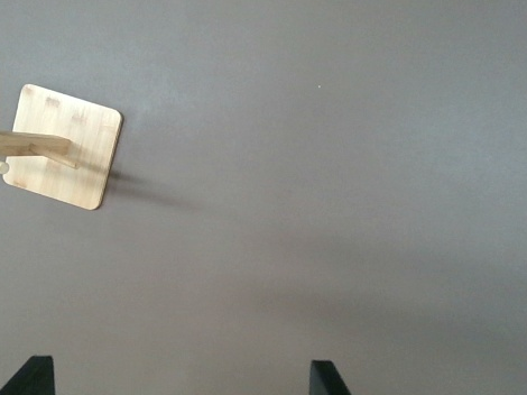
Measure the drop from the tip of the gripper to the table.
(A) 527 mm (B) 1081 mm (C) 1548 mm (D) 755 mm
(A) 527 mm
